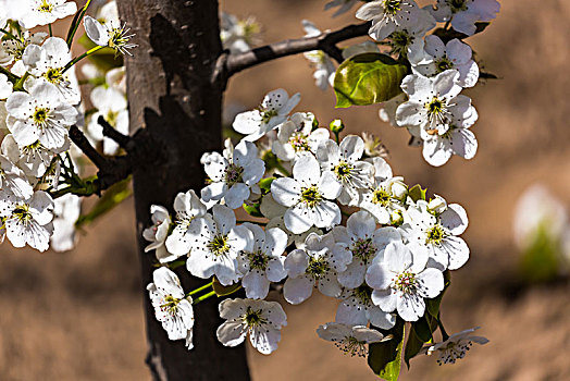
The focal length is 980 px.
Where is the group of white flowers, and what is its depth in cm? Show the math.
Location: (305, 233)
Edges: (148, 229), (466, 244)
Span in pixels = sqrt((466 - 148)^2 + (244 - 229)^2) = 318 px
Actual span: about 12.6 cm
Distance from the camera = focal length * actual span / span in pixels = 980 * 12.6 / 318 = 38.8 cm
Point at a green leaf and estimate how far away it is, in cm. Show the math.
Location: (368, 80)
Edges: (334, 89), (407, 68)
Span in pixels = sqrt((407 - 334)^2 + (89 - 68)^2) = 76 px
Actual span: about 3.2 cm
Distance from the camera = focal length * actual span / span in pixels = 980 * 3.2 / 76 = 41.3 cm
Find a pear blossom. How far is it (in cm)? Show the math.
Location: (404, 281)
Edges: (388, 245), (419, 318)
Span in pixels = sqrt((419 - 388)^2 + (318 - 245)^2) = 79 px
Actual span: about 3.0 cm
Distance from the camera = focal length * actual span / span in pixels = 980 * 3.0 / 79 = 37.2 cm
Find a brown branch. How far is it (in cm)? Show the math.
Location: (292, 49)
Edges: (218, 66), (369, 28)
Span in pixels = sqrt((369 - 218)^2 + (66 - 28)^2) = 156 px
Actual span: about 7.4 cm
Distance from the camera = focal length * actual span / span in pixels = 980 * 7.4 / 156 = 46.5 cm
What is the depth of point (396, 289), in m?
0.37
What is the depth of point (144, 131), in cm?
46.6
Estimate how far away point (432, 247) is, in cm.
38.4
